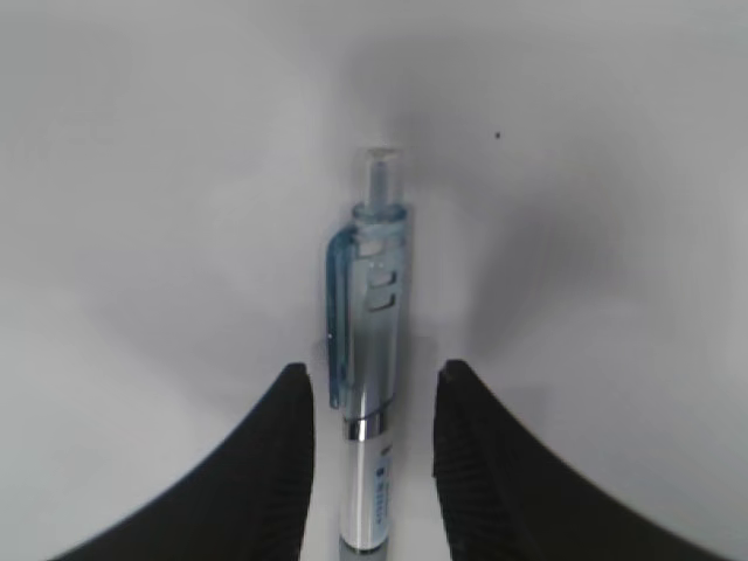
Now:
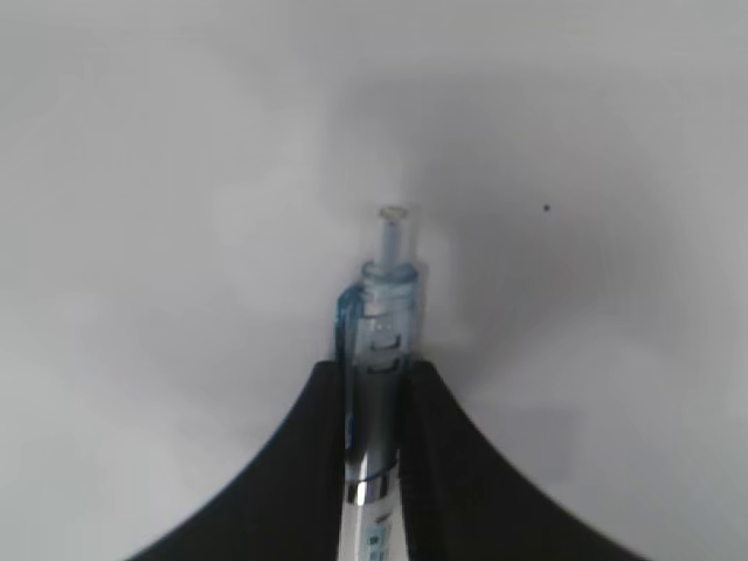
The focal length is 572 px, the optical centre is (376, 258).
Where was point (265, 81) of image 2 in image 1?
[241, 28]
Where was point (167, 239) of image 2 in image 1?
[159, 195]
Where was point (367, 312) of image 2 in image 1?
[361, 253]
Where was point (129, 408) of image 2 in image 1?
[136, 365]
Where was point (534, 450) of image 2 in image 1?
[529, 380]
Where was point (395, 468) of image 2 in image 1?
[393, 405]
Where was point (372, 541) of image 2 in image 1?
[379, 473]
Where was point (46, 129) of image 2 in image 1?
[31, 92]
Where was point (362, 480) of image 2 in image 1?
[363, 418]
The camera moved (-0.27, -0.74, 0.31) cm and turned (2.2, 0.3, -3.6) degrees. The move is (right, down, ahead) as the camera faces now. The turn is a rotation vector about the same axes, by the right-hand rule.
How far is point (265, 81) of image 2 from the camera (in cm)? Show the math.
Match in image 1: (241, 28)
Lens distortion: small
Without the rotation = (241, 28) rotated by (-2.2, -0.3, 3.6) degrees = (254, 45)
Parallax in y = 45 − 81 = -36 px
Pixels from centre = 45 − 258 = -213 px
Depth = (focal length × move down − pixels from centre × move ahead) ÷ parallax = (572 × (-0.74) − (-213) × 0.31) ÷ (-36) = (-423.28 − (-66.03)) ÷ (-36) = -357.25 ÷ (-36) = 9.9 cm
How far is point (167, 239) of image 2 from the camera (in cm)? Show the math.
Match in image 1: (159, 195)
Lens distortion: small
Without the rotation = (159, 195) rotated by (-2.2, -0.3, 3.6) degrees = (160, 203)
Parallax in y = 203 − 239 = -36 px
Pixels from centre = 203 − 258 = -55 px
Depth = (focal length × move down − pixels from centre × move ahead) ÷ parallax = (572 × (-0.74) − (-55) × 0.31) ÷ (-36) = (-423.28 − (-17.05)) ÷ (-36) = -406.23 ÷ (-36) = 11.3 cm
